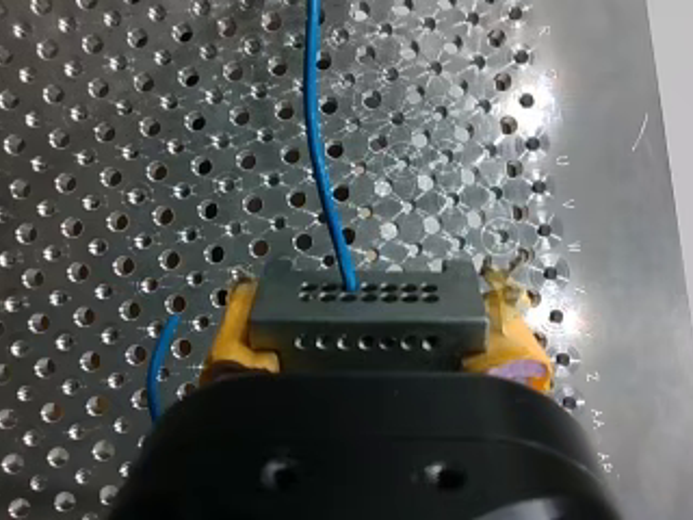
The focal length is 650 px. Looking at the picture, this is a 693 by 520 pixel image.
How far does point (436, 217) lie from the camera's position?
31.1 cm

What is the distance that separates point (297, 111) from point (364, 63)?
0.131 ft

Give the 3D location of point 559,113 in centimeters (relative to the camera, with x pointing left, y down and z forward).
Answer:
(-10.3, -7.0, 31.3)

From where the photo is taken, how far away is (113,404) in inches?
11.96

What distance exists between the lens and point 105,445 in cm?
30.7

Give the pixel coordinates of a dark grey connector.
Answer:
(364,313)

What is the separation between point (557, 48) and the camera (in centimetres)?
31.6

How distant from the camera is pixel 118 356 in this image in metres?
0.304

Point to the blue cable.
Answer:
(319, 141)

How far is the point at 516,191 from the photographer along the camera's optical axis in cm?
31.1

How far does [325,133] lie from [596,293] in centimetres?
15.2

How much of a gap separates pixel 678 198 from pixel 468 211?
0.110 metres

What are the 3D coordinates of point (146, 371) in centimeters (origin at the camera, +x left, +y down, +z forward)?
(9.2, 5.2, 30.4)

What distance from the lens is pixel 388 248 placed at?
31.1 cm

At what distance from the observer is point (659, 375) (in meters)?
0.310

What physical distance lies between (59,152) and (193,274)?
86 mm
